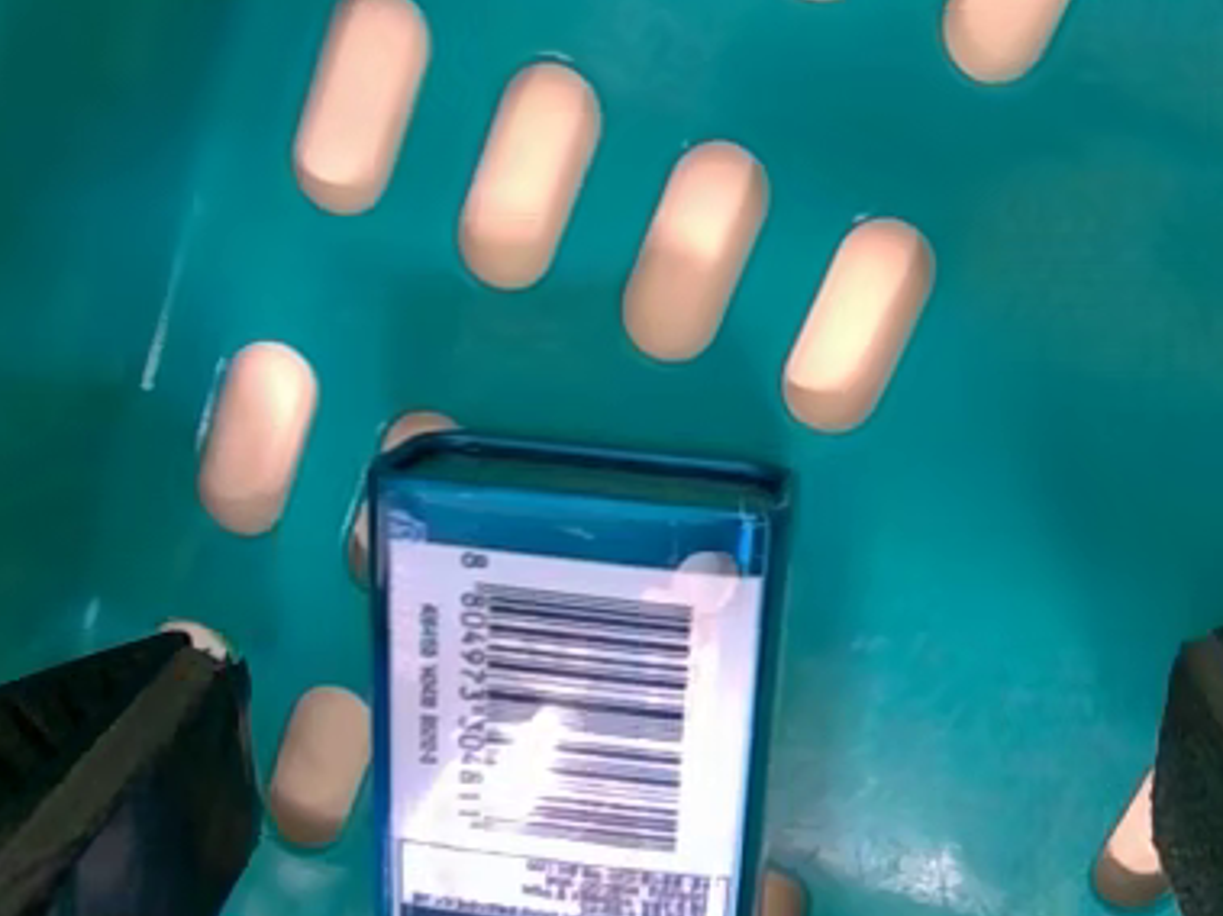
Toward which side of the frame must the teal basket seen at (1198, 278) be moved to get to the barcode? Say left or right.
Left.
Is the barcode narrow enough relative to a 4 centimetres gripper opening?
Yes.
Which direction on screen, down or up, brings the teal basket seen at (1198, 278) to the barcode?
Down.
